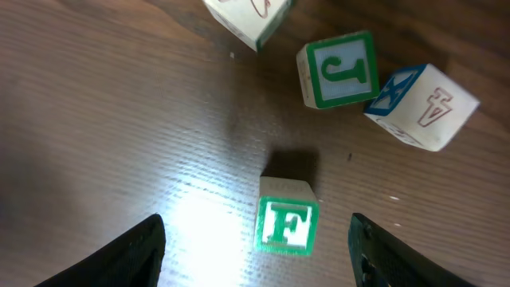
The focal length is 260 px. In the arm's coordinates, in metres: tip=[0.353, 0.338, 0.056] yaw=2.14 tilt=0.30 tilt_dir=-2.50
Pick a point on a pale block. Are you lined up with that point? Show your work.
Pale block: pixel (422, 108)
Where the gripper would land: (254, 206)
Offset right in the picture ~ 0.077 m
Offset up in the picture ~ 0.048 m
Picture right, in the arm's axes = (cos(yaw), sin(yaw)) = (cos(2.14), sin(2.14)) = (-0.539, 0.842)
Picture up, in the arm's axes = (-sin(yaw), cos(yaw)) = (-0.842, -0.539)
Move = offset right * picture right + offset up * picture up = 0.077 * (-0.539, 0.842) + 0.048 * (-0.842, -0.539) = (-0.082, 0.039) m
Target = tip + move = (0.353, 0.338) + (-0.082, 0.039) = (0.271, 0.377) m
Distance to move = sqrt((-0.082)**2 + 0.039**2) = 0.091 m
Lined up (within 0.02 m)? 0.091 >= 0.02, so no
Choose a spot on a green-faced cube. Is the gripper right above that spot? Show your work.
Green-faced cube: pixel (337, 66)
Where the gripper would land: (254, 206)
Offset right in the picture ~ 0.038 m
Offset up in the picture ~ 0.066 m
Picture right, in the arm's axes = (cos(yaw), sin(yaw)) = (cos(2.14), sin(2.14)) = (-0.539, 0.842)
Picture up, in the arm's axes = (-sin(yaw), cos(yaw)) = (-0.842, -0.539)
Move = offset right * picture right + offset up * picture up = 0.038 * (-0.539, 0.842) + 0.066 * (-0.842, -0.539) = (-0.076, -0.004) m
Target = tip + move = (0.353, 0.338) + (-0.076, -0.004) = (0.277, 0.334) m
Distance to move = sqrt((-0.076)**2 + (-0.004)**2) = 0.076 m
Lined up (within 0.02 m)? 0.076 >= 0.02, so no
